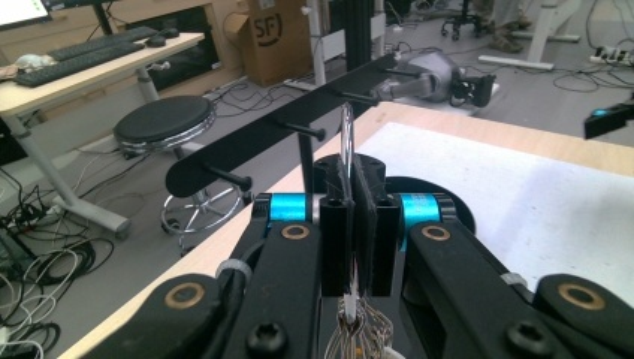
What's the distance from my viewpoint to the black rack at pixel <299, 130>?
229 millimeters.
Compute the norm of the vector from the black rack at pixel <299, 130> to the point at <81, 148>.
2297 millimeters.
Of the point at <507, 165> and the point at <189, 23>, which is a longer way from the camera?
The point at <189, 23>.
